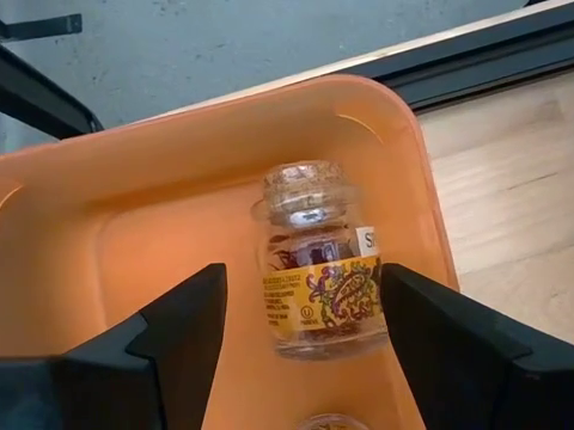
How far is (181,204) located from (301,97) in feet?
0.269

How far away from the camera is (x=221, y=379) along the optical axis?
15.4cm

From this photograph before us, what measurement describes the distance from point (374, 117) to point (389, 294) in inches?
1.82

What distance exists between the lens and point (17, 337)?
0.400 ft

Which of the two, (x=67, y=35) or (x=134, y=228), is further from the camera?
(x=67, y=35)

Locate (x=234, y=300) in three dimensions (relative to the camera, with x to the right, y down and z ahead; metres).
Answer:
(-0.021, 0.035, 0.156)

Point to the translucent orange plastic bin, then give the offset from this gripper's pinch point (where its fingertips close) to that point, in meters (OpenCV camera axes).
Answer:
(25, 240), offset (-0.095, -0.011, 0.020)

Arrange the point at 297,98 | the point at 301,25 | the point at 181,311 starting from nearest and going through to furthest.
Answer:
the point at 181,311
the point at 297,98
the point at 301,25

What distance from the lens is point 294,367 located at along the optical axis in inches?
6.04

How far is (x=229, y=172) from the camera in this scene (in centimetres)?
14.9

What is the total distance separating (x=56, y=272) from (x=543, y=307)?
0.189 meters

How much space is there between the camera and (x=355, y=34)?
992 mm

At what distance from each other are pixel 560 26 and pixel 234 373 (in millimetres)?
178

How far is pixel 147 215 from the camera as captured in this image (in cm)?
16.0

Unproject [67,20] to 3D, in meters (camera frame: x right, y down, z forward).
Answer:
(-0.598, -0.530, 1.020)

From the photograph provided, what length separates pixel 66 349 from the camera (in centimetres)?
14.3

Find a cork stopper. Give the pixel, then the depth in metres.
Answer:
[307,182], 0.120 metres

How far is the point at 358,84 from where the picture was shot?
0.304ft

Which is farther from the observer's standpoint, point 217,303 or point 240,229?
point 240,229
